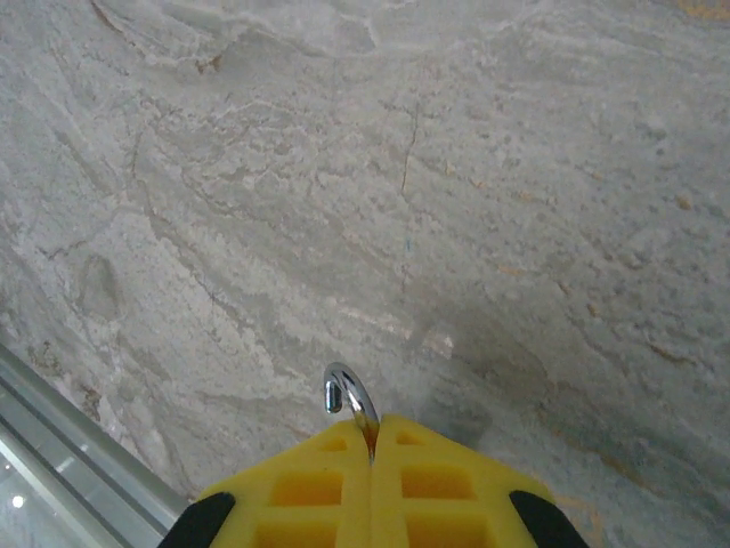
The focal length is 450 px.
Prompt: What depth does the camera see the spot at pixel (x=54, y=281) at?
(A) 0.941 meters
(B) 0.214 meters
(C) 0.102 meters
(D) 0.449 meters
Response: B

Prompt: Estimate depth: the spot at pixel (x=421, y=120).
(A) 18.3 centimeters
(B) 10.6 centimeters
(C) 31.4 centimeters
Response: B

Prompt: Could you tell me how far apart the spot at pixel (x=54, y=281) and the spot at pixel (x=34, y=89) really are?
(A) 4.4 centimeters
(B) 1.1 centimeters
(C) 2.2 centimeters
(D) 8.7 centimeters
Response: D

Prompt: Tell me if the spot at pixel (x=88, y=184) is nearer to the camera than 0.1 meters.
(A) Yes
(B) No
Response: B

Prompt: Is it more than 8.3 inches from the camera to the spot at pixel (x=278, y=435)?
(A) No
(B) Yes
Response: A

